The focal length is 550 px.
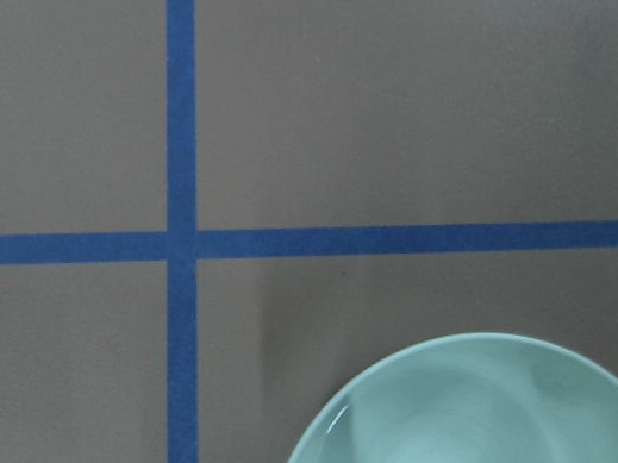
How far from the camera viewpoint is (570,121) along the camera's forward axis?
0.669ft

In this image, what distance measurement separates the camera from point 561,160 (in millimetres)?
203

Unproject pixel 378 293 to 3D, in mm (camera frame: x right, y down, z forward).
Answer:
(24, 21, 193)

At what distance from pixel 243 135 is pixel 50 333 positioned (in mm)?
92

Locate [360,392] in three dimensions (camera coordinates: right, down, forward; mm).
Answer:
(17, 53, 185)

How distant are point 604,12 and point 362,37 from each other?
3.72 inches

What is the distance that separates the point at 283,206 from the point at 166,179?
0.04 m

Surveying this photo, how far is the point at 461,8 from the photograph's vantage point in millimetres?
202

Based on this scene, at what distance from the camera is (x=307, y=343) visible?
190 millimetres

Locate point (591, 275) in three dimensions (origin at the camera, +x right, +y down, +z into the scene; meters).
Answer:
(0.102, 0.016, 0.201)

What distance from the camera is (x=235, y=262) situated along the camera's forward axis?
18.9cm

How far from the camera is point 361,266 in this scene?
0.634 ft

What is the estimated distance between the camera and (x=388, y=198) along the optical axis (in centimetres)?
19.5

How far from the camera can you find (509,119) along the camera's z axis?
20.2 centimetres

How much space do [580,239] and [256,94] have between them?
12.8 cm

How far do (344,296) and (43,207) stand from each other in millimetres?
106

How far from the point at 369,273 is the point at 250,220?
45 millimetres

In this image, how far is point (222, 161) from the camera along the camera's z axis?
0.19 metres
